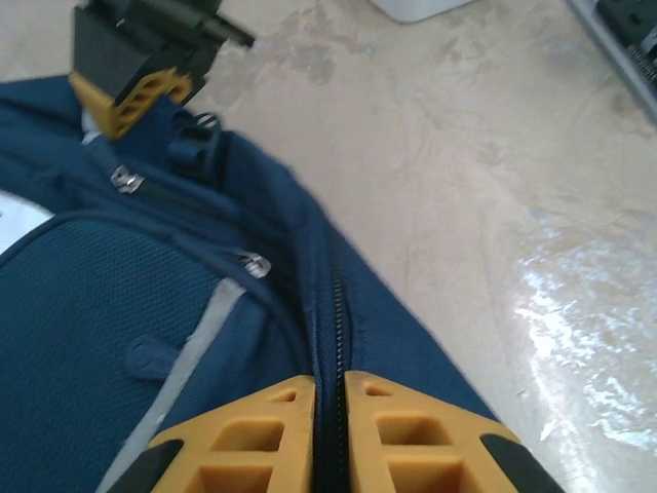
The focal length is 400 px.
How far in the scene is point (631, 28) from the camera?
1.080ft

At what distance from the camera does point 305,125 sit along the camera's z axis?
0.30 m

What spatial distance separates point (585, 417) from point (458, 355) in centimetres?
6.0

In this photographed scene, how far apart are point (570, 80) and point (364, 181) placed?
0.19 meters

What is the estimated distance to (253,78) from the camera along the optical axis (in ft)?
1.11

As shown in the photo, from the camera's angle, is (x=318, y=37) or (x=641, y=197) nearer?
(x=641, y=197)

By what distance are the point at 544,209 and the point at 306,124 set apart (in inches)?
6.86

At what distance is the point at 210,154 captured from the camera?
0.619 ft

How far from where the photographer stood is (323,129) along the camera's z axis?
0.30m

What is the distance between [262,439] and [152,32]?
0.20 m

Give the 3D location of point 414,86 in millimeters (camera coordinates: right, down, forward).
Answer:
(71, -126, 318)

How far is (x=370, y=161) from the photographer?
0.28 m

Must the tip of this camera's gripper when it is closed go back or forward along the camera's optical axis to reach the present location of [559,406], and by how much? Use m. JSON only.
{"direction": "forward", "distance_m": 0.092}

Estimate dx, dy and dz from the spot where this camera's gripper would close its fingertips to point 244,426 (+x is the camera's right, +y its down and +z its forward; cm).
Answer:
(-1.6, -0.2, -2.1)

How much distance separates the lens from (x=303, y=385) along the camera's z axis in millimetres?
83

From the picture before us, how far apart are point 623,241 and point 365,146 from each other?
0.17 metres

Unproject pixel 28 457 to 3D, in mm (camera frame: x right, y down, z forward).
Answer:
(-104, 74, 140)

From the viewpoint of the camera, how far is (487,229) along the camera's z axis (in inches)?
9.47

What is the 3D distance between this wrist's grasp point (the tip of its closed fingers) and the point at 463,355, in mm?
131

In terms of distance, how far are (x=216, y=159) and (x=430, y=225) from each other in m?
0.13

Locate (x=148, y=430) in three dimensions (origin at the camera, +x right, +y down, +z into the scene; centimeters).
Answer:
(-6.2, 6.4, 13.9)

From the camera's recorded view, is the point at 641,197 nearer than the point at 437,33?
Yes

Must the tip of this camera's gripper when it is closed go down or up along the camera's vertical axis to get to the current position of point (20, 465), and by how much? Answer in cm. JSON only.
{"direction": "down", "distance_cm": 4.2}

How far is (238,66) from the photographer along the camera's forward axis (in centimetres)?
35.4
